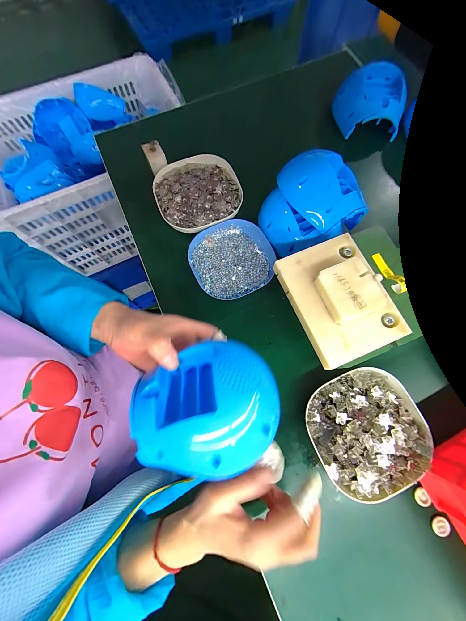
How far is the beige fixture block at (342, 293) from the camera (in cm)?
27.6
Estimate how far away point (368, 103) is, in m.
0.371
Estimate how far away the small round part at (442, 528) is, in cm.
28.3
